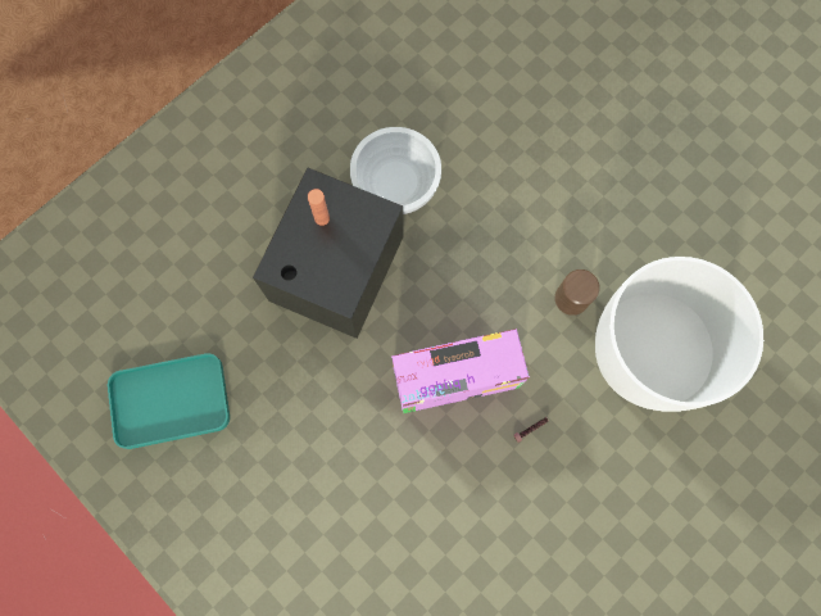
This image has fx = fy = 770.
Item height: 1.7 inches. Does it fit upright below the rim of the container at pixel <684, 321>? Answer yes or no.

Yes

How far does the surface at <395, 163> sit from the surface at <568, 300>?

Roughly 8.0 inches

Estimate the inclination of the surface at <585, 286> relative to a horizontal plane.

Roughly 0°

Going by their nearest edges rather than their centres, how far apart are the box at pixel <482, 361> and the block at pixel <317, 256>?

Roughly 1.6 inches

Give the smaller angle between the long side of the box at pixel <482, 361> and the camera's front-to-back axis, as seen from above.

Roughly 76°

